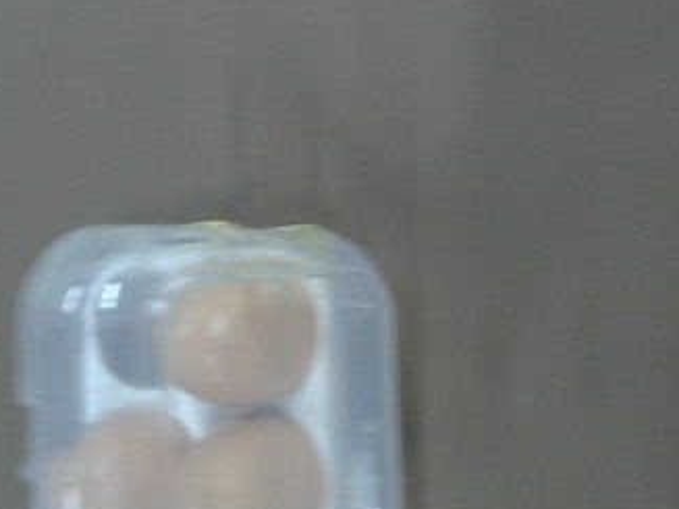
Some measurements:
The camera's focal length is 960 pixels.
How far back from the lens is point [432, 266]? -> Approx. 30.7 cm.
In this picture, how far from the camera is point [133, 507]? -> Approx. 29.2 cm.
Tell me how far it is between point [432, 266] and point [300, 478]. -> Approx. 7.8 cm.
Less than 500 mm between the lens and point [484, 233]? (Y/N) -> Y.
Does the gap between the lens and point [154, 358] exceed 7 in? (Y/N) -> Y.
